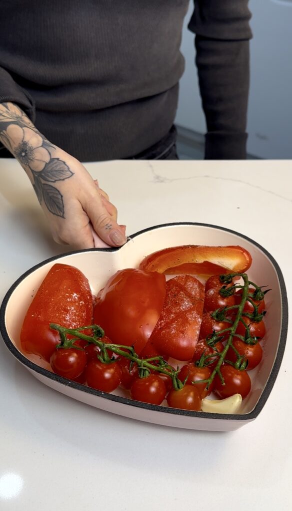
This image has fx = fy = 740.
Can you estimate how long the peeled garlic clove at pixel <222, 404> is? Give it in millimetres. Just the number. 33
What depth would a depth sensor at the camera report for the peeled garlic clove at pixel <222, 404>? Give it in millimetres. Just the number. 608
